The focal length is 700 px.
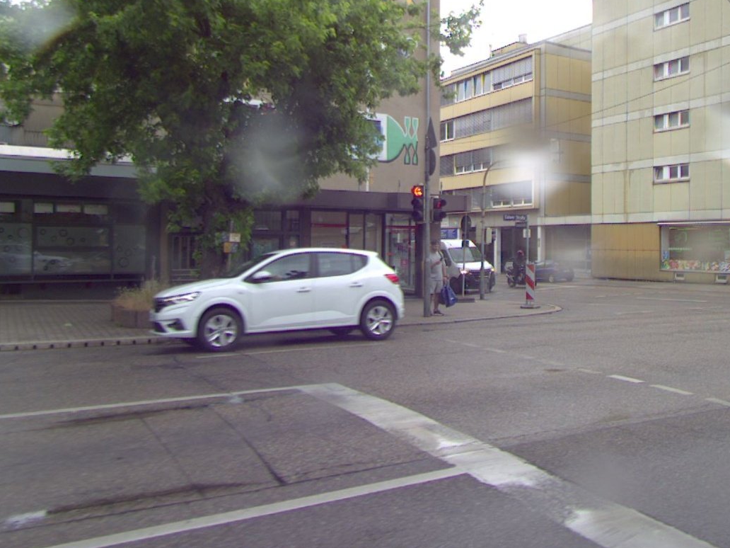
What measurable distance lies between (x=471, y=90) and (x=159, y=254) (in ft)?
135

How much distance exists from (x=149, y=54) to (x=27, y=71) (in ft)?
8.72

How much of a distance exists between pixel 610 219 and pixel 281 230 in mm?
28071

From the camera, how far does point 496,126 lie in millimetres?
53486

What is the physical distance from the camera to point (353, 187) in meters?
22.4

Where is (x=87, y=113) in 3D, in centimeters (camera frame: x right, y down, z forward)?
(-575, -321, 1474)

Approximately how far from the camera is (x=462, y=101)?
57615mm

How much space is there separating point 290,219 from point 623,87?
28.5 meters

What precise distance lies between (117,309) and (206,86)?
444 cm

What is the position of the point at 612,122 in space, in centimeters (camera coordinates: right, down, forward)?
(1595, -936, 4334)

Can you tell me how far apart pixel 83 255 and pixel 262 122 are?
26.9 ft

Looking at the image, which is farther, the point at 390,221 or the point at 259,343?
the point at 390,221

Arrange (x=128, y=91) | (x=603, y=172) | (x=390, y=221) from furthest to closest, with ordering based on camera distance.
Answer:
(x=603, y=172)
(x=390, y=221)
(x=128, y=91)

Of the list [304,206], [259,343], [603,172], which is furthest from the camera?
[603,172]

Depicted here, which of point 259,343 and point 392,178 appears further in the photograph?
point 392,178

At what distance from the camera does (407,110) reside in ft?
82.4

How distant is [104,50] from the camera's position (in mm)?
13389

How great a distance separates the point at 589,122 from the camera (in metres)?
45.1

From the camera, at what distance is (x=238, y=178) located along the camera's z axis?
14.7 metres

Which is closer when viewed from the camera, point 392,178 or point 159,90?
point 159,90

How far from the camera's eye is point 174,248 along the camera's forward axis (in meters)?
22.0

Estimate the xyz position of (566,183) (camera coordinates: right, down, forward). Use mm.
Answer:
(15021, -6445, 50825)

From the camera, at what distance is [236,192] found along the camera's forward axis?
566 inches
